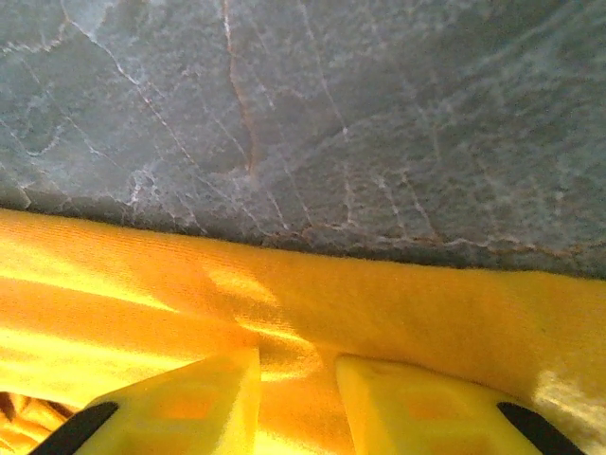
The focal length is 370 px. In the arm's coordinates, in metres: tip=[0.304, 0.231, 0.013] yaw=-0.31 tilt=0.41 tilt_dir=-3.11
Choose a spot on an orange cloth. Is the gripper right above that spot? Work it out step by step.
Orange cloth: at (110, 307)
Where the gripper would land: (308, 363)
Gap right in the image ≈ -0.060 m
Gap up in the image ≈ 0.001 m
Image right, in the arm's axes = (cos(yaw), sin(yaw)) = (cos(-0.31), sin(-0.31)) = (0.952, -0.305)
Image up, in the arm's axes = (-sin(yaw), cos(yaw)) = (0.305, 0.952)
Move = gap right · image right + gap up · image up = -0.060 · (0.952, -0.305) + 0.001 · (0.305, 0.952) = (-0.057, 0.019) m
Target = tip + move = (0.304, 0.231) + (-0.057, 0.019) = (0.247, 0.250) m
Distance to move = √((-0.057)² + 0.019²) = 0.060 m
Lined up (within 0.02 m)? 0.060 ≥ 0.02, so no
